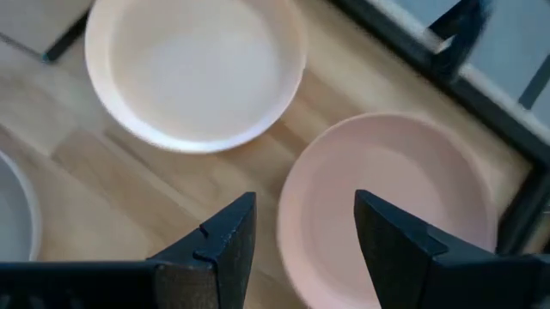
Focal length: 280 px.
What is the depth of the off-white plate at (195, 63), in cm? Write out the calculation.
Real size ≈ 17.9 cm
Edges: (90, 76), (301, 76)
Size in the image = 301 − 90 = 211 px
Distance from the camera = focal length × real size ÷ size in the image = 280 × 17.9 ÷ 211 = 23.8 cm
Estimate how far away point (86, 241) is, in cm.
23.9
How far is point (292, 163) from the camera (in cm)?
26.3
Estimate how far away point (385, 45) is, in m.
0.278
